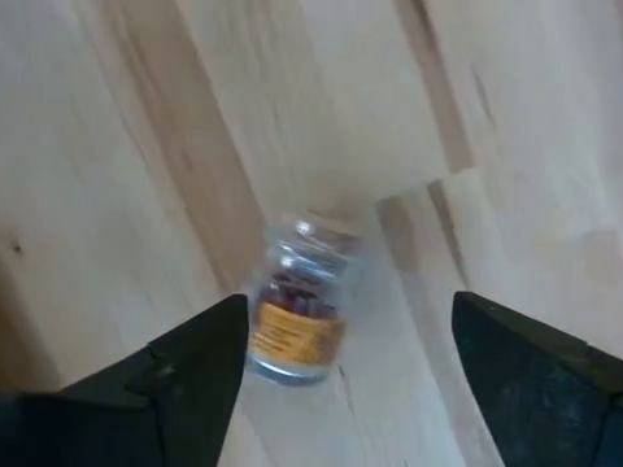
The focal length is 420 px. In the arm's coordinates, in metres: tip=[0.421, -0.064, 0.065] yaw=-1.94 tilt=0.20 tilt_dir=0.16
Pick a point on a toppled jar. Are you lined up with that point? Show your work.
Toppled jar: at (300, 301)
Where the gripper would land: (350, 265)
Error right in the picture ≈ -0.017 m
Error up in the picture ≈ -0.011 m
Picture right, in the arm's axes = (cos(yaw), sin(yaw)) = (cos(-1.94), sin(-1.94)) = (-0.361, -0.933)
Picture up, in the arm's axes = (-sin(yaw), cos(yaw)) = (0.933, -0.361)
Move = error right · picture right + error up · picture up = -0.017 · (-0.361, -0.933) + (-0.011) · (0.933, -0.361) = (-0.004, 0.020) m
Target = tip + move = (0.421, -0.064) + (-0.004, 0.020) = (0.417, -0.044) m
Distance to move = √((-0.004)² + 0.020²) = 0.02040 m
Lined up (within 0.02 m)? 0.02040 ≥ 0.02, so no
